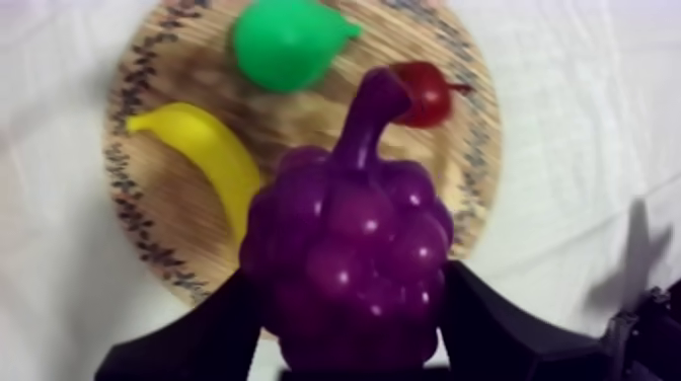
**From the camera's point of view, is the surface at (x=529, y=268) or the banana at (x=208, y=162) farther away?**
It's the surface at (x=529, y=268).

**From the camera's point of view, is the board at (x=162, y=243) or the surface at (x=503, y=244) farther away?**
It's the surface at (x=503, y=244).

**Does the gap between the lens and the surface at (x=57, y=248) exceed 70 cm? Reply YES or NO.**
NO

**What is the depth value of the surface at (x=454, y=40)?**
29 cm, roughly.

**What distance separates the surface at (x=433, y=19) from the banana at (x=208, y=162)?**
~20 cm

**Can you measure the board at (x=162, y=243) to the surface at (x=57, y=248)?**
I'd say 11 cm.

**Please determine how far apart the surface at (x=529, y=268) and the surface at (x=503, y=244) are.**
That's roughly 5 cm.

